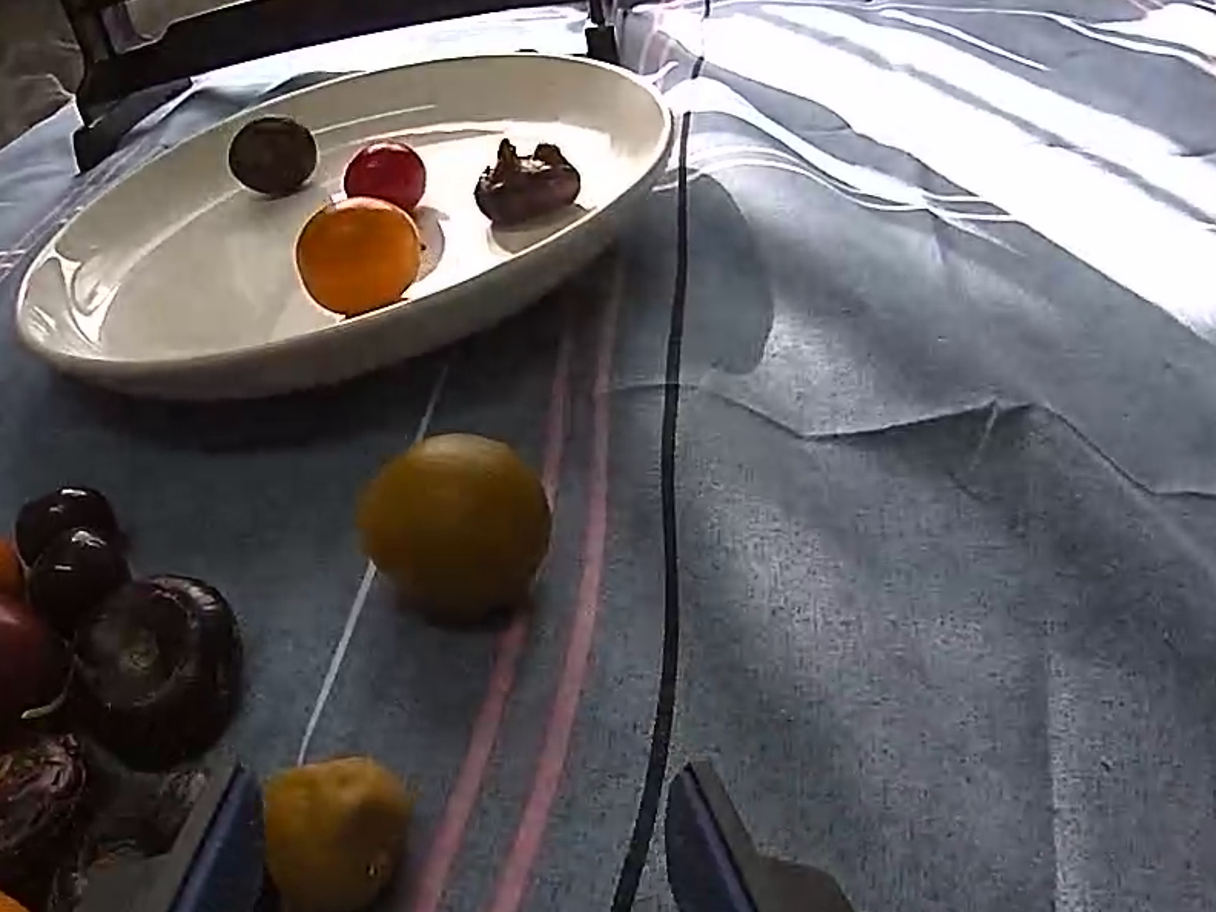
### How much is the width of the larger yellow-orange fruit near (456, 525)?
approximately 4 cm

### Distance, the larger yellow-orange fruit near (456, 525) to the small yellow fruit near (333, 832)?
approximately 7 cm

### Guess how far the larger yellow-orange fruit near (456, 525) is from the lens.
approximately 19 cm

